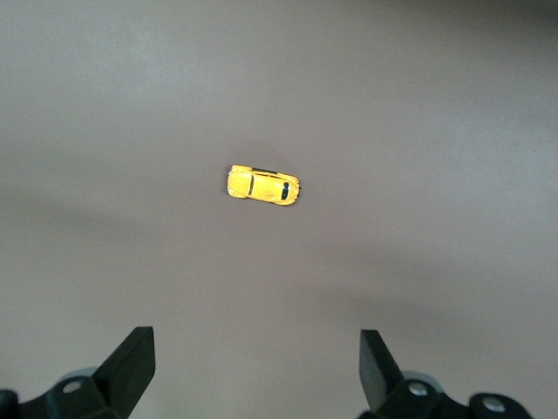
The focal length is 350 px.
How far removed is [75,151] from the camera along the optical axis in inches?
21.07

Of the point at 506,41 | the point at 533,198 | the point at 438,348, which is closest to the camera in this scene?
the point at 506,41

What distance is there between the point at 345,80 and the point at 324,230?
22.7 cm

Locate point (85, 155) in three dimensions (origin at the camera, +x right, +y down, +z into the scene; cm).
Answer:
(-29.6, -8.2, 53.6)

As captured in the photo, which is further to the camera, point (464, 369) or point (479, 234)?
point (464, 369)

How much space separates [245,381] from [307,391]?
0.106 metres

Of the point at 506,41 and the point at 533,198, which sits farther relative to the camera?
the point at 533,198

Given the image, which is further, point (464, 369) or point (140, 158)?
point (464, 369)

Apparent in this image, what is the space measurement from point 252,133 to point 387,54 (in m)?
0.226

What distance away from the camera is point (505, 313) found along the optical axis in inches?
22.05

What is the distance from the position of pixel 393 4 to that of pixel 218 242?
43.4cm

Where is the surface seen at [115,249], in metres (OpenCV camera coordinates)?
(-0.261, 0.064, 0.561)

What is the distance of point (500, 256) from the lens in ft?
1.790

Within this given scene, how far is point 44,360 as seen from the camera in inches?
23.43

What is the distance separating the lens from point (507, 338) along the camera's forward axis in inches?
22.31

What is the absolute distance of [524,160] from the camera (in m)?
0.521

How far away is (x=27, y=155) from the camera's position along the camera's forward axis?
0.537 m

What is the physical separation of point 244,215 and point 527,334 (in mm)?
502

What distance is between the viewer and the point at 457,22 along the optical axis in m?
0.490

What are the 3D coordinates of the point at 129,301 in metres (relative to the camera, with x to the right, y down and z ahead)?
(-0.244, 0.151, 0.575)

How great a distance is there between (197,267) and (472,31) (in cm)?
54.1

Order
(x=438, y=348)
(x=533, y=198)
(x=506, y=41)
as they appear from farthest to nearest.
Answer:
(x=438, y=348)
(x=533, y=198)
(x=506, y=41)

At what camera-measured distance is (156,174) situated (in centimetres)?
54.0
